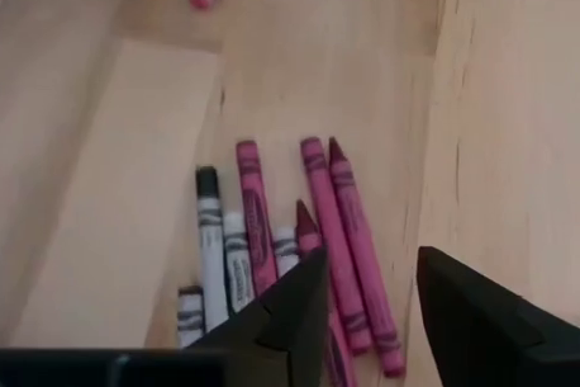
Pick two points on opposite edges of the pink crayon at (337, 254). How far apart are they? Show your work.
Actual span ≈ 8.1 cm
Endpoints: (308, 138), (363, 352)
Span in the image = √((363 - 308)² + (352 - 138)²) = 221 px
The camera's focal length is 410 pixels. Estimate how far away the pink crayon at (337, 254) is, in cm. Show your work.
Depth = focal length · actual span / span in the image = 410 · 8.1 / 221 = 15.0 cm
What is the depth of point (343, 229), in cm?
15.5
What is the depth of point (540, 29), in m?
0.20
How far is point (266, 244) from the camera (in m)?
0.15
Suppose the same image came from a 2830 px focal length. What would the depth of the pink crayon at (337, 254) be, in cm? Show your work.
Depth = focal length · actual span / span in the image = 2830 · 8.1 / 221 = 103.7 cm
